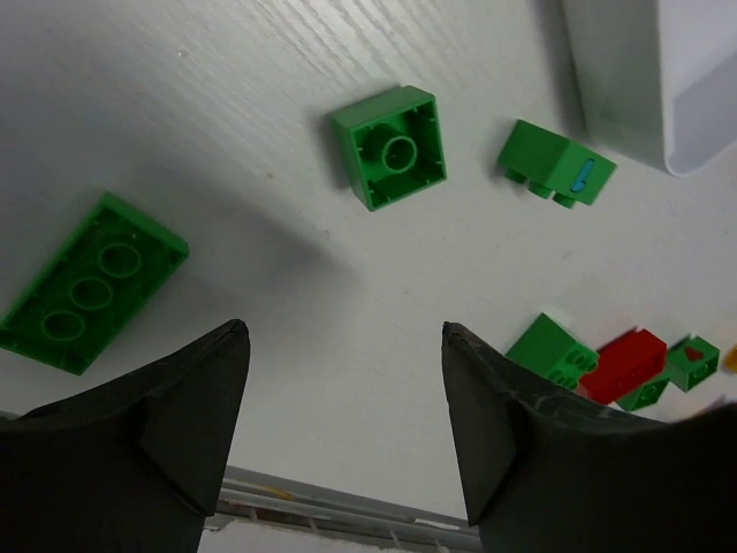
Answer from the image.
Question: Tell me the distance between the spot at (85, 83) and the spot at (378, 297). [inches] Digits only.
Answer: 5.5

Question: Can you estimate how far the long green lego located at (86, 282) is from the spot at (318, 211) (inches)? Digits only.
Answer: 3.4

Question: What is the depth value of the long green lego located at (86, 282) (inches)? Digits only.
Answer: 5.9

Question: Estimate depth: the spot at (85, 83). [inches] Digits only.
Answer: 5.1

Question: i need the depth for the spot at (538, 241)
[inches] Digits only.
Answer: 9.2

